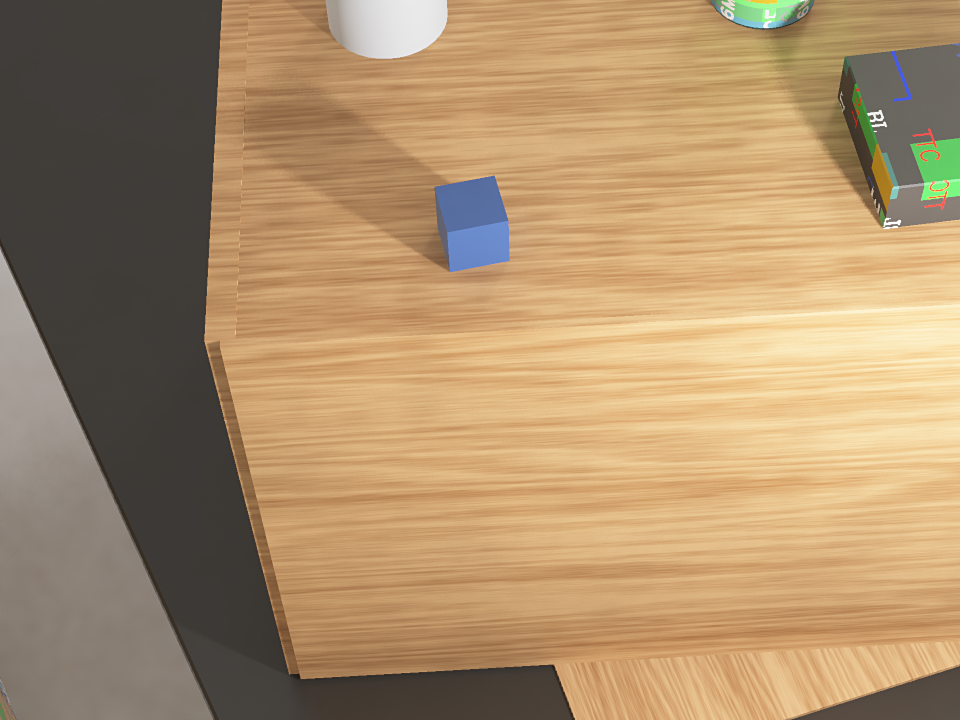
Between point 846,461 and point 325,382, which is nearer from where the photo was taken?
point 325,382

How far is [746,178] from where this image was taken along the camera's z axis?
847 millimetres

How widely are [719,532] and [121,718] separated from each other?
929 millimetres

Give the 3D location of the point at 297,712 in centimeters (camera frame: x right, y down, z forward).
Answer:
(-10.4, 20.1, 104.6)

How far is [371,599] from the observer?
0.984 metres

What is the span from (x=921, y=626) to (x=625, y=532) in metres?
0.211

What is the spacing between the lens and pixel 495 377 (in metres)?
0.827

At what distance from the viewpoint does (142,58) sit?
4.485ft

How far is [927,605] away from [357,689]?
326 mm

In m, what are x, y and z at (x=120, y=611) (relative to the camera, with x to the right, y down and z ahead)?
(-0.350, 0.245, 1.782)

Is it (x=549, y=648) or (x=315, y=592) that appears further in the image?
(x=549, y=648)

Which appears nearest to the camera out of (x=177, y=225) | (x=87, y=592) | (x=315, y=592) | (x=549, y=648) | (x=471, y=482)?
(x=471, y=482)

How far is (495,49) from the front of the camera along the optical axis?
0.903m

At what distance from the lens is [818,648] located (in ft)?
3.462

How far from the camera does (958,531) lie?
956 mm

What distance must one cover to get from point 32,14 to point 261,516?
640mm

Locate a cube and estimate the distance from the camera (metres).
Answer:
(472,223), 0.800 metres

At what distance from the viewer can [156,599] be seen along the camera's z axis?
1789 millimetres
